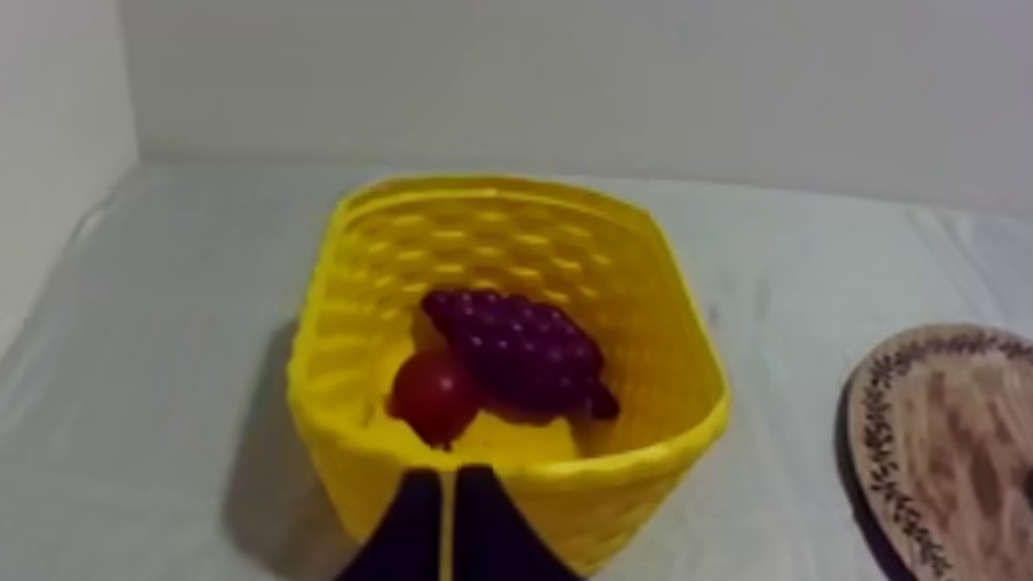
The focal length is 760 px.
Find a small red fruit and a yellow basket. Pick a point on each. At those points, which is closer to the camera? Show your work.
Small red fruit: pixel (437, 400), depth ≈ 40.7 cm
Yellow basket: pixel (537, 239), depth ≈ 46.4 cm
Comparison: 40.7 < 46.4
Closer: small red fruit
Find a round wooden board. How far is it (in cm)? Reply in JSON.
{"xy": [967, 400], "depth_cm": 42.3}
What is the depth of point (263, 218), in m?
0.640
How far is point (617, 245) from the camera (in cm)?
43.8
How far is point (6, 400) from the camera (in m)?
0.460
